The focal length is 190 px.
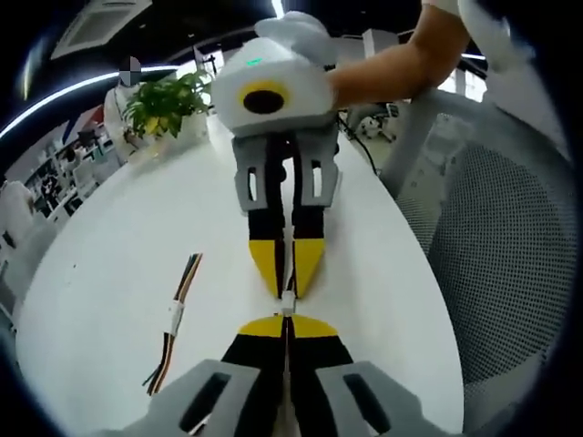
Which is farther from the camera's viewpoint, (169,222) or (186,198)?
(186,198)

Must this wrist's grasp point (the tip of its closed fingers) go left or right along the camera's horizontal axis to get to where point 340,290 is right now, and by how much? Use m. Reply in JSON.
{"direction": "right", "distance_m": 0.045}

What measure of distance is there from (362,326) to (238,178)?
15.0 cm

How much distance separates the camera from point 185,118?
1.715 feet

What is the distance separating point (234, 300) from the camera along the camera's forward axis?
6.02 inches

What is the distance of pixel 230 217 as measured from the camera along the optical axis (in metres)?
0.242

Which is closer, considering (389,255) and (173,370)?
(173,370)

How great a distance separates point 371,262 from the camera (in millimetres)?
165

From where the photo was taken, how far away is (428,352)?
0.301ft

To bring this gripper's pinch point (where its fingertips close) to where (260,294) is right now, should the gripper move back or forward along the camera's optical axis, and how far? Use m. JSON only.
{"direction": "forward", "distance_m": 0.031}

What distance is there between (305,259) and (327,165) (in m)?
0.072

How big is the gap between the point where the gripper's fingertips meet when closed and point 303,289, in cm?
2.4

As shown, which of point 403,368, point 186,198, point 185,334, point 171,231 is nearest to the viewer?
point 403,368

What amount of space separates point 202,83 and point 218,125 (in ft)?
1.322

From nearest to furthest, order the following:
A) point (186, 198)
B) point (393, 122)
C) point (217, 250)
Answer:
point (217, 250), point (186, 198), point (393, 122)

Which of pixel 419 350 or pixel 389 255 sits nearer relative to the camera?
pixel 419 350

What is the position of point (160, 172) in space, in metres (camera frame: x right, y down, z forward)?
(-0.375, -0.161, 0.457)

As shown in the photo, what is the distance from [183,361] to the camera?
0.110 m

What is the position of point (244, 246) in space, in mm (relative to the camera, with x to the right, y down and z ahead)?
(-47, 20, 201)

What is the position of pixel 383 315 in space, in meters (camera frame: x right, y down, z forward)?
(0.074, 0.069, 0.126)

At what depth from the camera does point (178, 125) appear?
0.509m

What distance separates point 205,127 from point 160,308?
65.3 centimetres

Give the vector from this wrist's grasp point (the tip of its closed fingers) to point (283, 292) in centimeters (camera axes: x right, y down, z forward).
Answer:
(-0.1, 0.2, 2.4)

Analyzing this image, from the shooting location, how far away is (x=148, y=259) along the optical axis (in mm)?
200

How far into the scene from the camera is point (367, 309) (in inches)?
5.20

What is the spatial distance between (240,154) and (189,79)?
0.610 m

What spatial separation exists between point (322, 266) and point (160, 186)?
16.31 inches
